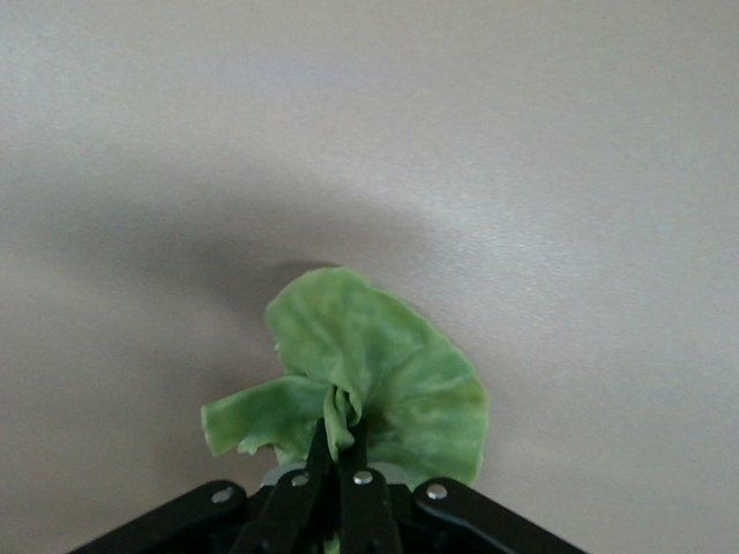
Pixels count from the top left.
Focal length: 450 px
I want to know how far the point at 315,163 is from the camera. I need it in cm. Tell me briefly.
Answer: The depth is 15.2 cm.
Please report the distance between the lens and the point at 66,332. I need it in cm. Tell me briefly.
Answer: Around 15.6 cm.
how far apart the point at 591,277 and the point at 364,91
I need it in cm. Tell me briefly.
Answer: Close to 10.2 cm.
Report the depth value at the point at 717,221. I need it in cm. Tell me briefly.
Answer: Somewhere near 15.6 cm.
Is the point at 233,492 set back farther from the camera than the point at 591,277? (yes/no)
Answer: no
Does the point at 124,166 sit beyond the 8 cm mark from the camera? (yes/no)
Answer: yes
